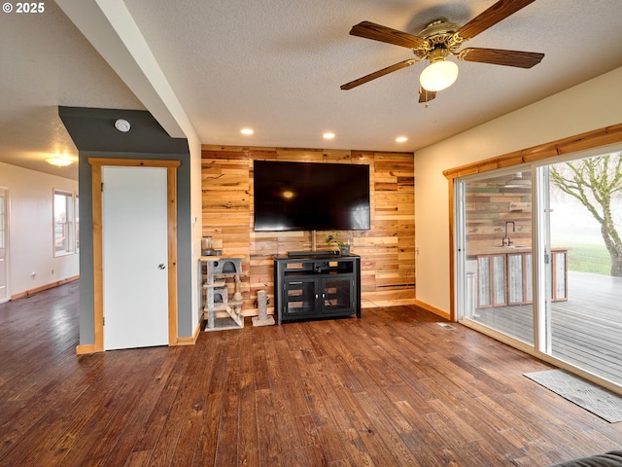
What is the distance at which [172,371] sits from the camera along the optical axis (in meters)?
2.66

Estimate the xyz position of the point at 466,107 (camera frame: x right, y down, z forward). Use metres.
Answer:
(1.56, -1.27, 2.92)

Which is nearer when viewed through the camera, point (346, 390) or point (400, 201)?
point (346, 390)

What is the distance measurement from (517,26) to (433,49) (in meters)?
0.53

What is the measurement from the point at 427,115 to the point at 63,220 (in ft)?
26.9

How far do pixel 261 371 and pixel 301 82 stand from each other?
2532mm

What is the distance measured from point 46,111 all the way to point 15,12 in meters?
1.70

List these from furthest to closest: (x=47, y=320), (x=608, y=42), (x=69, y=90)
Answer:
(x=47, y=320) → (x=69, y=90) → (x=608, y=42)

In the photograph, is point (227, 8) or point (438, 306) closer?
point (227, 8)

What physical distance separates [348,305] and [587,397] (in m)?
2.51

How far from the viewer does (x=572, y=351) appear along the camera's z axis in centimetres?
277

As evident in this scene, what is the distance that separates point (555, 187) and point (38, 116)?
5.22 meters

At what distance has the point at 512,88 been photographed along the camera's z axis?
8.19ft

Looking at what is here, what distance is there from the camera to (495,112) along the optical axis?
3049mm

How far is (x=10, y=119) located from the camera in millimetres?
3031

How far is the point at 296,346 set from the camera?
318 centimetres

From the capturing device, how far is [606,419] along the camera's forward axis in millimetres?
1916

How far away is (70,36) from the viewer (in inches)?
67.4

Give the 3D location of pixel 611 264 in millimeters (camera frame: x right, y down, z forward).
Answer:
(2533, 258, 2436)

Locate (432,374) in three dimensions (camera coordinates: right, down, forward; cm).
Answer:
(107, 123, 254)

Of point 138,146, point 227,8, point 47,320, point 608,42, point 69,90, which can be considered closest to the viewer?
point 227,8

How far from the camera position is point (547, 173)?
111 inches

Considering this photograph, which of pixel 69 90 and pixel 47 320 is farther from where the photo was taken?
pixel 47 320
